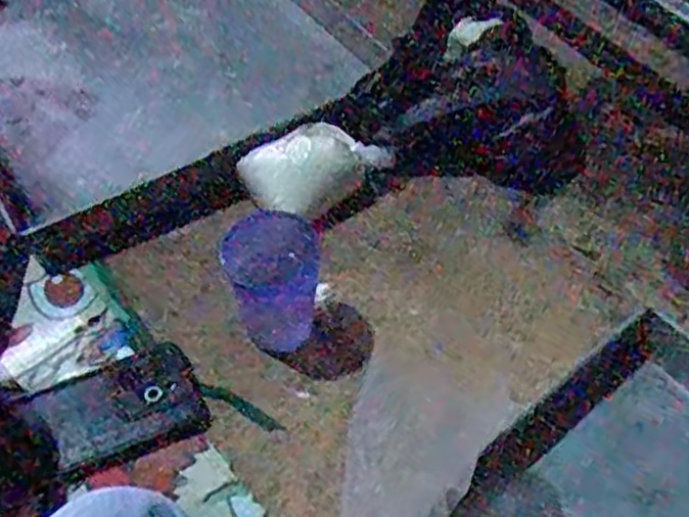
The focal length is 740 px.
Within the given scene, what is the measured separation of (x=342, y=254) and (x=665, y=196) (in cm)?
30.8

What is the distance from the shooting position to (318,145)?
2.298 feet

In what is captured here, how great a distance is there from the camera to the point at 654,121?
697mm

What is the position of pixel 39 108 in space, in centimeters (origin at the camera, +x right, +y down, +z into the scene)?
(-30.1, -14.8, 72.8)

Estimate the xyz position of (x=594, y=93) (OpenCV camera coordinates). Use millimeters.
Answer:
(240, -159, 710)

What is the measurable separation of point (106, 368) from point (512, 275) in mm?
359

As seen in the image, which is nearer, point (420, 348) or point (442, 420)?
point (442, 420)

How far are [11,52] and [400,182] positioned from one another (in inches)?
14.69

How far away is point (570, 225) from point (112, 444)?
1.455 ft

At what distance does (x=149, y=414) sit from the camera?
573 millimetres

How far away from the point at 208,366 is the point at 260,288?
8.3 centimetres

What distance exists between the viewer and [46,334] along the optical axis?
0.609m

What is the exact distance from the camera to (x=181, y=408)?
0.580 m

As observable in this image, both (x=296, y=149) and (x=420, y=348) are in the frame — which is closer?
(x=420, y=348)

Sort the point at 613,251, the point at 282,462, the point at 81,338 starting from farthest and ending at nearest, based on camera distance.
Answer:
the point at 613,251 → the point at 81,338 → the point at 282,462

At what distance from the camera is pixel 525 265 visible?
26.56 inches

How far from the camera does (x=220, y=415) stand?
58.0cm

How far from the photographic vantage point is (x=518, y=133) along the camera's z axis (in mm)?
716

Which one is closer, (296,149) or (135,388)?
(135,388)

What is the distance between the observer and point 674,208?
690mm

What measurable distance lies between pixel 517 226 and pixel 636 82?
0.589 ft

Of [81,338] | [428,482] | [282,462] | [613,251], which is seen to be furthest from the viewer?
[613,251]

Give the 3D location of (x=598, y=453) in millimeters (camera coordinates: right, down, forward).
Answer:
(196, 150, 569)
